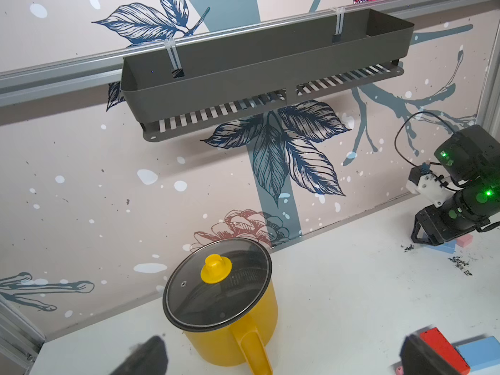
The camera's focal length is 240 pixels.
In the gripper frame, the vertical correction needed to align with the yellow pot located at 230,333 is 19.7 cm down.
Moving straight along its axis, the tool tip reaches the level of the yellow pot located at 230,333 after 15.5 cm.
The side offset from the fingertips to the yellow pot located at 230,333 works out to 6.8 cm to the left.
